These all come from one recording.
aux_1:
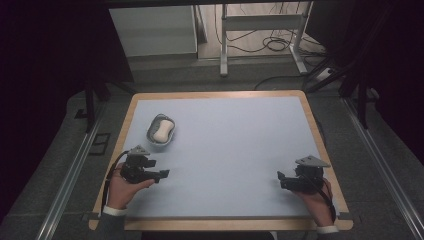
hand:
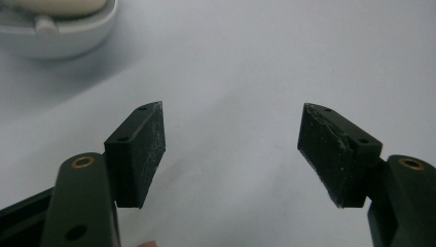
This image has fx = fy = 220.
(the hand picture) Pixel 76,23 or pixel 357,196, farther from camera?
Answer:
Pixel 76,23
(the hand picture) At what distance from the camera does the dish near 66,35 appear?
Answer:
Roughly 131 millimeters
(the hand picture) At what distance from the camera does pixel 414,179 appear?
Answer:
Roughly 63 millimeters
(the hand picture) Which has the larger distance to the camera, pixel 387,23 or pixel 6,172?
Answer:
Pixel 387,23
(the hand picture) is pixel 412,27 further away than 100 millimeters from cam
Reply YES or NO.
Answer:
YES
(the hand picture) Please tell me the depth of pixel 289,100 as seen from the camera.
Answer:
Roughly 184 millimeters
